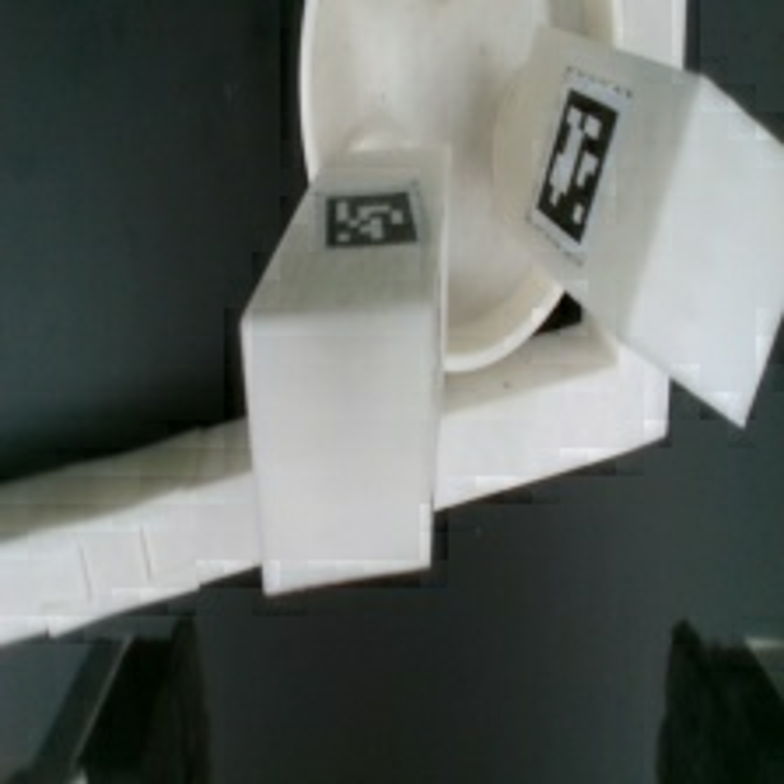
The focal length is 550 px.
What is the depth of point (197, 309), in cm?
20.4
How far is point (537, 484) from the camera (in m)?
0.24
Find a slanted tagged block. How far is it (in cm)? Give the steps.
Position in the image: (341, 334)
Edges: (245, 368), (438, 372)
Size in pixels = √((438 - 245)² + (372 - 368)²) = 193 px
Physical size ≈ 3.6 cm
Depth = focal length · physical size / size in pixels = 550 · 3.6 / 193 = 10.3 cm
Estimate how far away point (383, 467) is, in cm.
10.9
